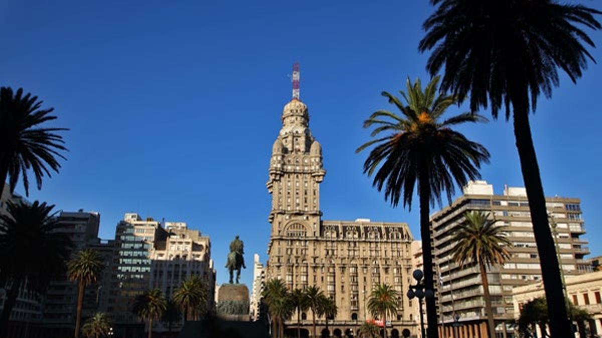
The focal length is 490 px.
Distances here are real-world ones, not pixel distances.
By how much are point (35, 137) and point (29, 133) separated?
1.98ft

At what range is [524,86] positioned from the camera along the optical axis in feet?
85.3

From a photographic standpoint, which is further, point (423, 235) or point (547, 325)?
point (547, 325)

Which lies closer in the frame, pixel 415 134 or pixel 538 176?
pixel 538 176

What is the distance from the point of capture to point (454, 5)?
92.9 feet

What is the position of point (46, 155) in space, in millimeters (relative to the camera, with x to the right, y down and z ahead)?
(-23683, -1260, 46031)

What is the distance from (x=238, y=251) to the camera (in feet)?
248

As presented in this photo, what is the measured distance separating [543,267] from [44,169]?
142 feet

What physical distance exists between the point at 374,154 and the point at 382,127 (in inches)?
82.6

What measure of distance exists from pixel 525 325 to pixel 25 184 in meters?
62.8

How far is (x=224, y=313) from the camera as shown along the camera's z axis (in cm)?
6112

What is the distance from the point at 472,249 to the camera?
64.6 meters

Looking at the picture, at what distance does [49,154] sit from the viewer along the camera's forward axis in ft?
152

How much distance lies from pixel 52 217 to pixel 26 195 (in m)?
23.4

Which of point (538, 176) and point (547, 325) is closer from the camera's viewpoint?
point (538, 176)

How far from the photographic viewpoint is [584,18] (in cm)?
2588

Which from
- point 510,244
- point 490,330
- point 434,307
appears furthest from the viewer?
point 510,244

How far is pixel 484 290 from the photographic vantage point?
192 feet

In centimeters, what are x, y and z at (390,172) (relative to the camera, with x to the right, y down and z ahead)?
(692, 27, 3822)

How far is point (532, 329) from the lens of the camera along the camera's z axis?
7169 cm

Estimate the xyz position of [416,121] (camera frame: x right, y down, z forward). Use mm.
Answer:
(8405, -3479, 36125)

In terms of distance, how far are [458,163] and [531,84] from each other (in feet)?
35.0

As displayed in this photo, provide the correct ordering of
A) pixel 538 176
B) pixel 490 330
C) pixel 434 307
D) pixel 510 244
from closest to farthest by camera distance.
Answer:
pixel 538 176 < pixel 434 307 < pixel 490 330 < pixel 510 244
